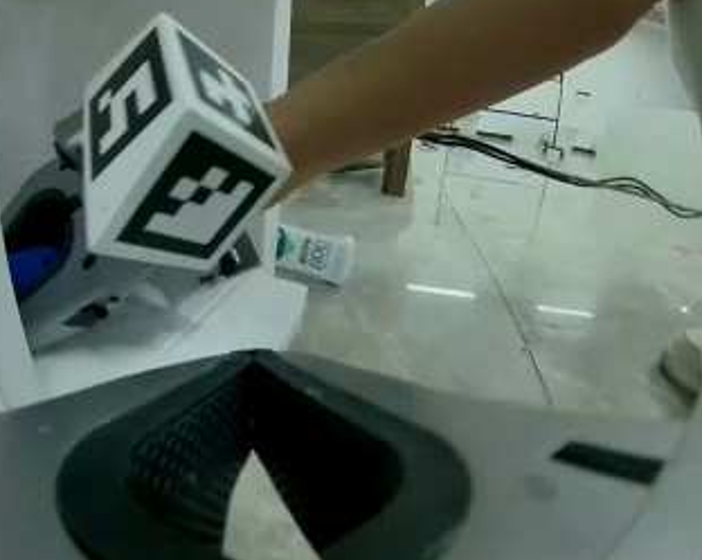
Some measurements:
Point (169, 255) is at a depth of 0.126m.
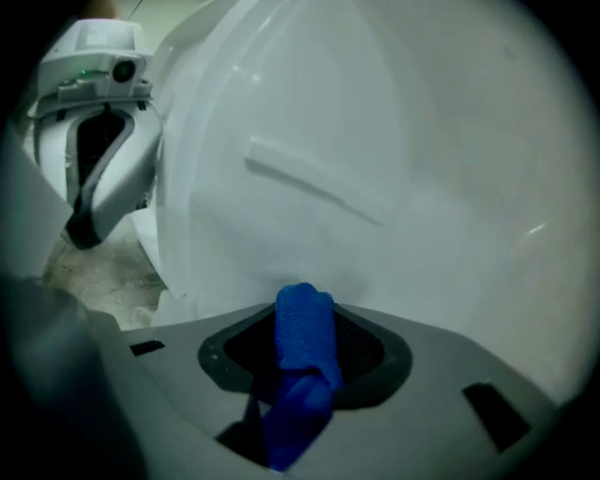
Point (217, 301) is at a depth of 0.117m.
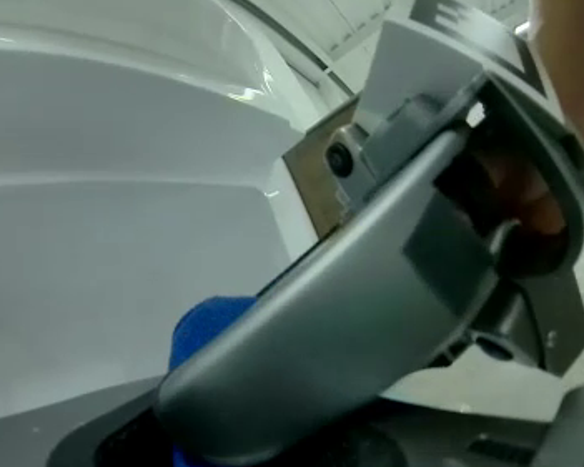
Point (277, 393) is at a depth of 0.061m.
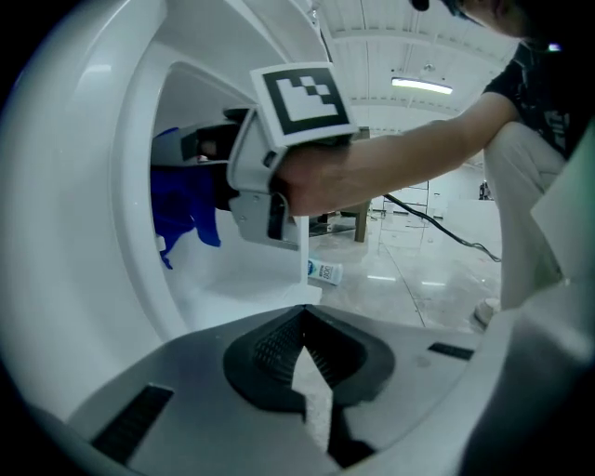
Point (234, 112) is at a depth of 0.092m.
